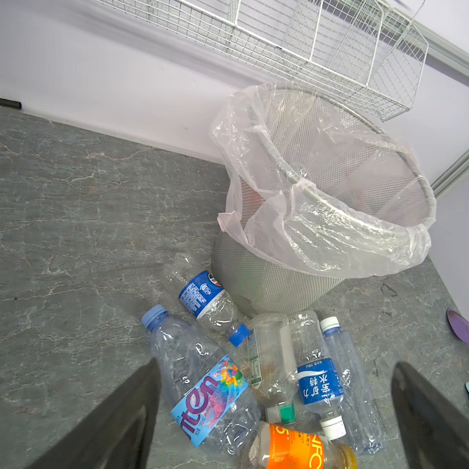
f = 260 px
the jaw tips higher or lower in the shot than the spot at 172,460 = higher
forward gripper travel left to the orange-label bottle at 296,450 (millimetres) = 104
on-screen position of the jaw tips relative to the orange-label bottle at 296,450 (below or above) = above
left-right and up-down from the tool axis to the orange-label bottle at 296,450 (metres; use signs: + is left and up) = (-0.034, -0.261)
